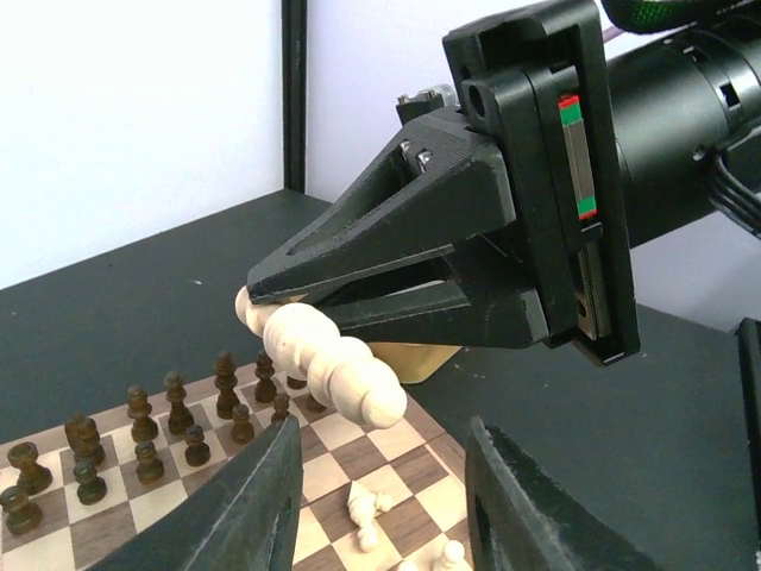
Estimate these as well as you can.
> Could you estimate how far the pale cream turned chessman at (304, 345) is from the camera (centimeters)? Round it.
11 cm
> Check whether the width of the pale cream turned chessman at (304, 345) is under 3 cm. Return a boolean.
True
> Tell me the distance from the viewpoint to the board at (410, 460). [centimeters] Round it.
32 cm
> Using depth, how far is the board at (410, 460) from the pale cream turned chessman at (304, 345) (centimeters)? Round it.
24 cm
